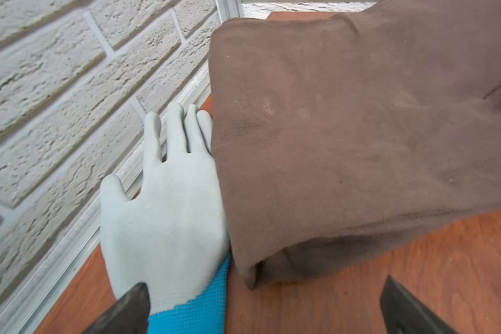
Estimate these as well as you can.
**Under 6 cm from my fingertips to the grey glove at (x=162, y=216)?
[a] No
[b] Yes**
[a]

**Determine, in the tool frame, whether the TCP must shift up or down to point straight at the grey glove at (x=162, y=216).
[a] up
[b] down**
[b]

